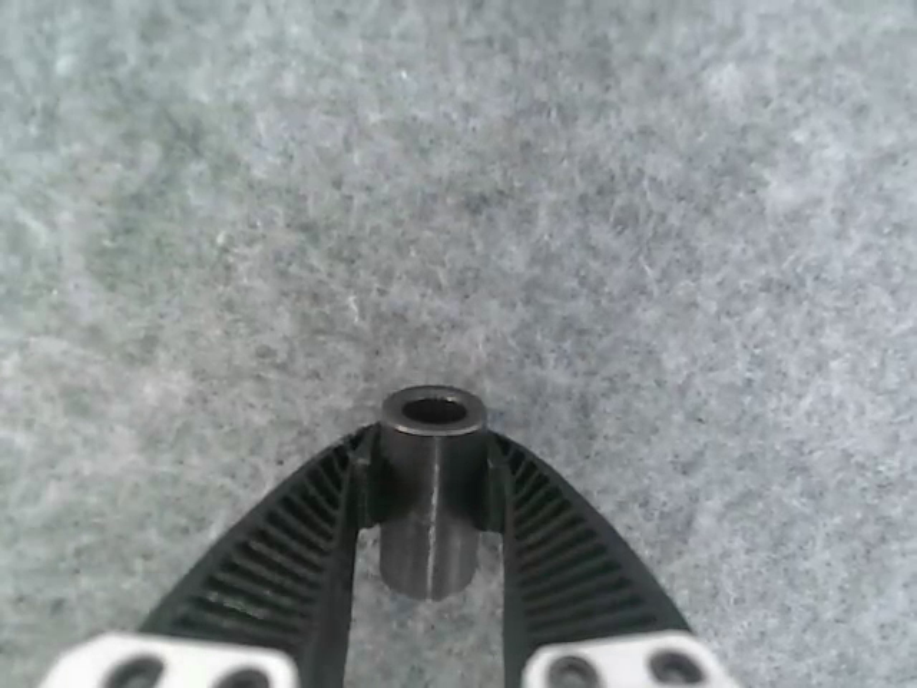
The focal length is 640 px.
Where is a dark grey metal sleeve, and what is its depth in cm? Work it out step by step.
Location: (434, 426)
Edge pixels: (433, 386), (433, 598)
Size in pixels = 598 - 386 = 212 px
True size: about 3.9 cm
Depth = focal length * true size / size in pixels = 640 * 3.9 / 212 = 11.8 cm
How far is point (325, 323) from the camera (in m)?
0.127
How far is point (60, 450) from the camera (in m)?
0.123
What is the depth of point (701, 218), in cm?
13.2
